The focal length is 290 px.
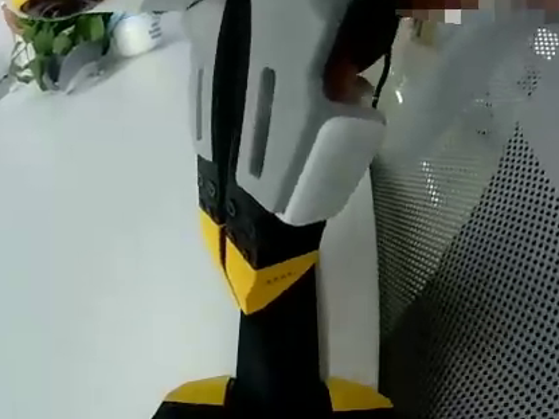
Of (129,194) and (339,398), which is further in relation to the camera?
(129,194)

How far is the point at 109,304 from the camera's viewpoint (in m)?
0.141

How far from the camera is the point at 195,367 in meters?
0.121

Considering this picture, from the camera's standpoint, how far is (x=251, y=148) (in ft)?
0.236

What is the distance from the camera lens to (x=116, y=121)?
290 millimetres

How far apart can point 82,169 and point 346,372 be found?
0.281 metres

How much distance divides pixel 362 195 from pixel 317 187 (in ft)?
0.479

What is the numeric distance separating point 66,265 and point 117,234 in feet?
0.155

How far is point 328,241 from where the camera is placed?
173 mm

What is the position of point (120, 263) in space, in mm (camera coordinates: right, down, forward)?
(-103, 33, 160)

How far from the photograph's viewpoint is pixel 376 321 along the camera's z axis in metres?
0.137

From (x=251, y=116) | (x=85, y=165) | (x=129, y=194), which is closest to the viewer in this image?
(x=251, y=116)

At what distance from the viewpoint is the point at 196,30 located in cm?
8.4

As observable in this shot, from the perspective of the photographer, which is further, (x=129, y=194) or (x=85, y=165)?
(x=85, y=165)

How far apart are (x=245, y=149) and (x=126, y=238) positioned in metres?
0.143

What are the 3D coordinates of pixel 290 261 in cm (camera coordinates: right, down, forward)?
(0.4, 1.7, 9.4)

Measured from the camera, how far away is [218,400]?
0.077 m

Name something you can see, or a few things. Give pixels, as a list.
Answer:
- plant (57, 34)
